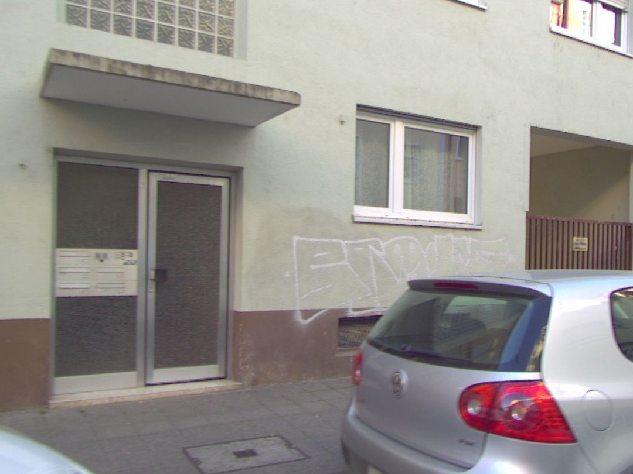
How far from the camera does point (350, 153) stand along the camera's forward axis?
6.78 m

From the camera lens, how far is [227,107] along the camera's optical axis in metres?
5.51

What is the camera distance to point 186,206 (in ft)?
19.2

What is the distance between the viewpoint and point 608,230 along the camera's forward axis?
33.3 ft

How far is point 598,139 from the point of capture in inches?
364

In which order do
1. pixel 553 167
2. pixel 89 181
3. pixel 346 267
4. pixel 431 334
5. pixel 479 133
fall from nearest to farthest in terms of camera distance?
pixel 431 334 < pixel 89 181 < pixel 346 267 < pixel 479 133 < pixel 553 167

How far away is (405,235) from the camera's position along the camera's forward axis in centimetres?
694

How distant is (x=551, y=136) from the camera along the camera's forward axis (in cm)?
1014

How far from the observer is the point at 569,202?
10954 mm

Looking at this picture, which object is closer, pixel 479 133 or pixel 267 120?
pixel 267 120

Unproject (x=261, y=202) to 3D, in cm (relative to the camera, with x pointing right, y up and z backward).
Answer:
(-57, 34, -601)

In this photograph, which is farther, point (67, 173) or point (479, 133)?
point (479, 133)

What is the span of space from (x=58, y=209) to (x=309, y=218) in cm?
249

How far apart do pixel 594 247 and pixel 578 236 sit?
1778 mm

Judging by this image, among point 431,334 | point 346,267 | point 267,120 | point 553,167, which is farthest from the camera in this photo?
point 553,167

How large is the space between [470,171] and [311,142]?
2.51 m

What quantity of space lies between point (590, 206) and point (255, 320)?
741 centimetres

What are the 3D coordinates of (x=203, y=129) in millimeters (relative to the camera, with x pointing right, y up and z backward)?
(-1114, 1014, -5745)

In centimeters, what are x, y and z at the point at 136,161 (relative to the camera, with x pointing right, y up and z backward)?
(-172, 70, -557)

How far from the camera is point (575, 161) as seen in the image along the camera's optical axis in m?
10.9

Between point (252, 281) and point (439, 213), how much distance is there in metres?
2.76

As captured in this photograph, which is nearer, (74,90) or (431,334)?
(431,334)

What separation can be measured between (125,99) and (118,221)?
1.09m
